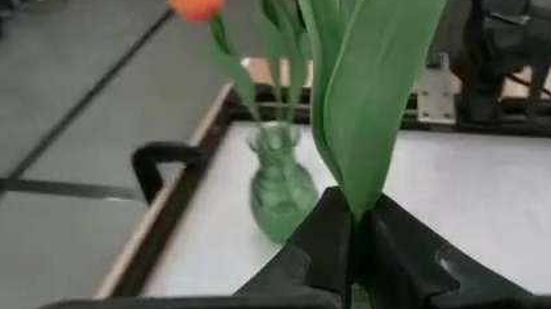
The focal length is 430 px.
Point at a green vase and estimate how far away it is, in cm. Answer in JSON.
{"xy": [284, 196], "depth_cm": 42.8}
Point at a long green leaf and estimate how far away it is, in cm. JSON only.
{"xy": [329, 29], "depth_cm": 10.7}
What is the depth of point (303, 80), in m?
0.337
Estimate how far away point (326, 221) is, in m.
0.085
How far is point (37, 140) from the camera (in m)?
2.099
